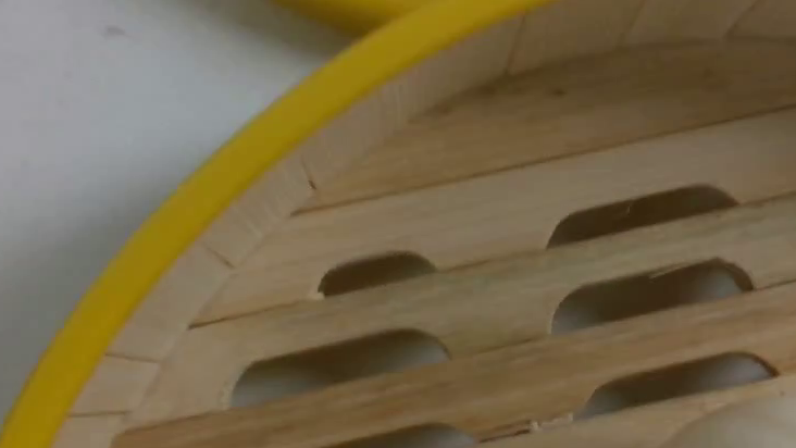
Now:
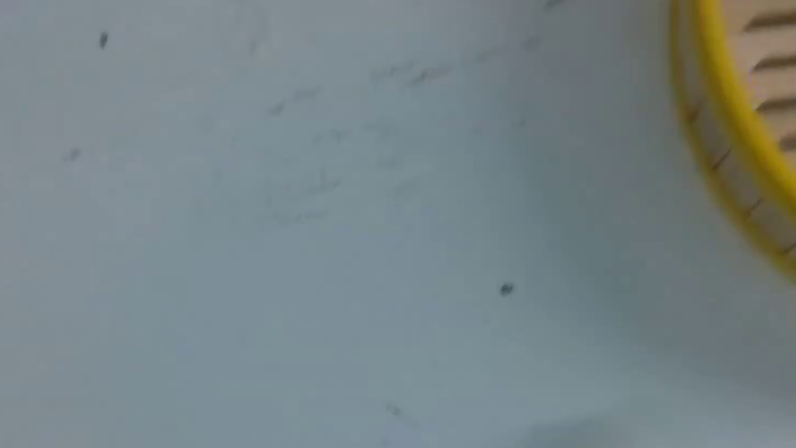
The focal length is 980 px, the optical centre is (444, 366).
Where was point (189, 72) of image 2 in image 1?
out of view
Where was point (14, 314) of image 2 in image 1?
out of view
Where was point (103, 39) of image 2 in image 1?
out of view
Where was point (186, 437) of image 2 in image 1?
out of view
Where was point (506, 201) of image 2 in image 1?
out of view
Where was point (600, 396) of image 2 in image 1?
out of view
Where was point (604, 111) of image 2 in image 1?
out of view
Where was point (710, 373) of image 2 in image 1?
out of view
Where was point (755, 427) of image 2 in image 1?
out of view
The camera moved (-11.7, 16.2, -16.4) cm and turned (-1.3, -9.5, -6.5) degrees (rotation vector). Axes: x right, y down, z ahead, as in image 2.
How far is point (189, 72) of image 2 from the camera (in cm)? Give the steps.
In image 1: out of view, so can't triangulate
Estimated depth ≈ 37.0 cm
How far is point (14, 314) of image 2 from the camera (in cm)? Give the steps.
In image 1: out of view, so can't triangulate
Estimated depth ≈ 36.9 cm
